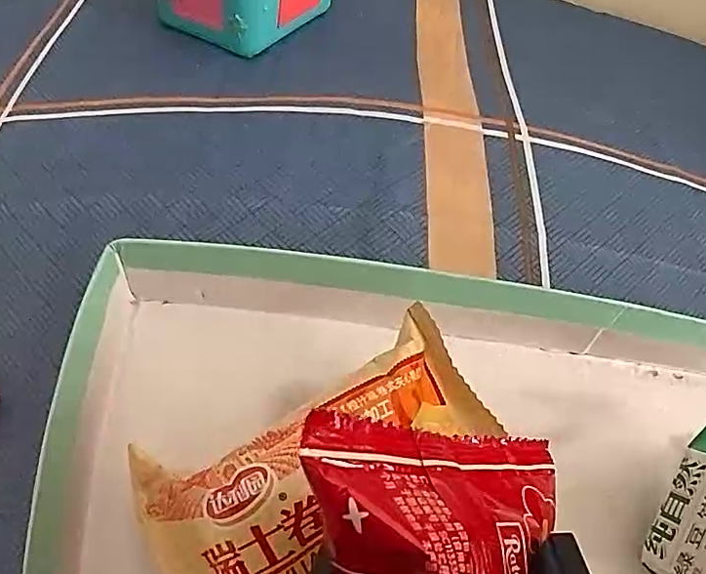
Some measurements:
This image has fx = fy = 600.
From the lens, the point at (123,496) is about 15.8 centimeters away.
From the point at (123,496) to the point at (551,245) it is 17.7 centimeters.
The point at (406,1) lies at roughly 31.7 centimeters from the camera.
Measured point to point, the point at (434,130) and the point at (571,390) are 12.3 centimeters apart.
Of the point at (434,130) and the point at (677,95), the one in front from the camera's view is the point at (434,130).
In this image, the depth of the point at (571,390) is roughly 19.4 centimeters.
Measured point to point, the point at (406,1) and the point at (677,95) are 16.9 centimeters apart.
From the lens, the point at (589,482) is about 17.6 centimeters away.
